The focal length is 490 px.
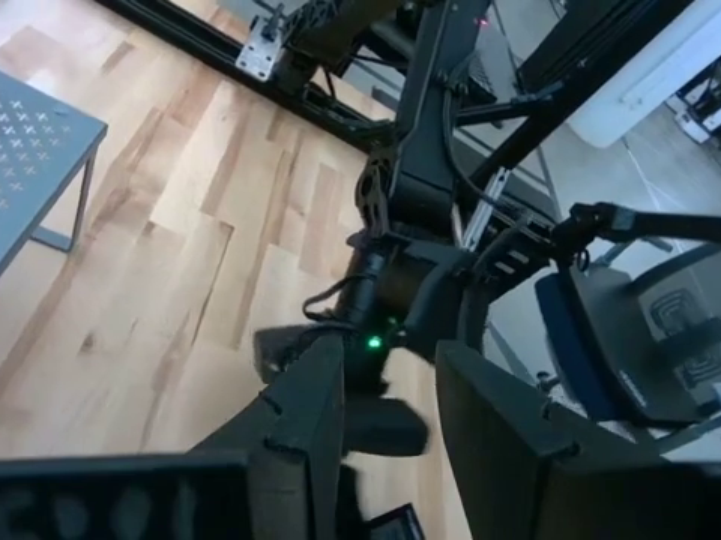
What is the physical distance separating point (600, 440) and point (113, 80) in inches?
26.78

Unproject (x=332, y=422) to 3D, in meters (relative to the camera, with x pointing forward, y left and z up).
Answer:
(0.083, 0.005, -0.026)

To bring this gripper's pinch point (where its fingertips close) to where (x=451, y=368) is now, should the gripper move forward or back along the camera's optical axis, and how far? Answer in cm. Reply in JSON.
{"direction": "back", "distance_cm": 1.8}

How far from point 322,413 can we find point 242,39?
84.1 centimetres

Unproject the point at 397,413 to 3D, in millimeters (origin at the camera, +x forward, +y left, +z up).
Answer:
(338, -25, -100)

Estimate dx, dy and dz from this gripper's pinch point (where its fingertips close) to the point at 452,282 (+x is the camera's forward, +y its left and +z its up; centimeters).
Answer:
(21.6, -5.3, 1.2)

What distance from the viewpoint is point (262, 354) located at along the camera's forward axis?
37.0cm

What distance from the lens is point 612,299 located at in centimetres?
162.9

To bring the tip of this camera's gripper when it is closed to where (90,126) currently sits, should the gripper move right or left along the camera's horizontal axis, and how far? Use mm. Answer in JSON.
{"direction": "left", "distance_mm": 201}

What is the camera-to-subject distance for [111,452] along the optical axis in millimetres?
373

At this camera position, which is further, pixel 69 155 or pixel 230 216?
pixel 230 216

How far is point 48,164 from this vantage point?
30.8 centimetres

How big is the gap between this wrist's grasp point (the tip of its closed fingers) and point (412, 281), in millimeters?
233

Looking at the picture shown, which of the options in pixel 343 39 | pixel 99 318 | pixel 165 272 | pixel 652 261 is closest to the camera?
pixel 99 318

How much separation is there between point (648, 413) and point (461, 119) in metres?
1.05

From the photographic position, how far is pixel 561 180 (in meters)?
3.34

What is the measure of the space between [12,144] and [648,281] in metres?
1.90

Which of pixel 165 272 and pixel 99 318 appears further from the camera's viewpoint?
pixel 165 272

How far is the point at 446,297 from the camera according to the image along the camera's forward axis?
0.33 meters

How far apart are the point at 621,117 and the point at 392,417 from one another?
13.971 feet

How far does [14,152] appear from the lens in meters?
0.30

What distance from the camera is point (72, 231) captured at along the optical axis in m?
0.43

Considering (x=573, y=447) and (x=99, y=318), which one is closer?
(x=573, y=447)

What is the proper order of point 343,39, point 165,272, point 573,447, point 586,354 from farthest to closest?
1. point 586,354
2. point 343,39
3. point 165,272
4. point 573,447

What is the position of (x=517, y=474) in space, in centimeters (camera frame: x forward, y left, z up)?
(6.7, -2.2, -2.8)

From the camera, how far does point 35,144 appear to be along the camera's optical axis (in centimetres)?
31.0

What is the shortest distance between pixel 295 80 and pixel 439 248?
0.51 m
